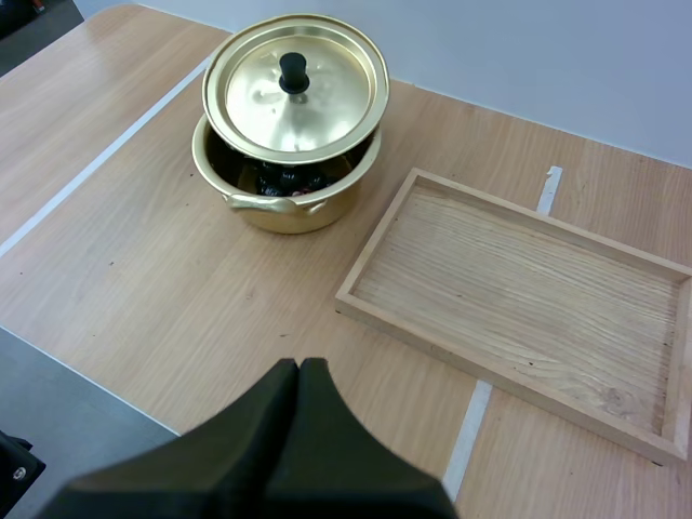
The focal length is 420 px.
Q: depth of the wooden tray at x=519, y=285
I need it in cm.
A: 35.8 cm.
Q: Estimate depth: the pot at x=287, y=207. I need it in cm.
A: 32.3 cm.
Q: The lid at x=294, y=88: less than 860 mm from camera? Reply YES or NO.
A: YES.
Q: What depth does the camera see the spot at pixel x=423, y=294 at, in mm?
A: 356 mm.
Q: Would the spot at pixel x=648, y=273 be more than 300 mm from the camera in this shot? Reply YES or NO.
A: YES.
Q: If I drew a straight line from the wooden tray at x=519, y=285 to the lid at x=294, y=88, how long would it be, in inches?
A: 10.1 in.
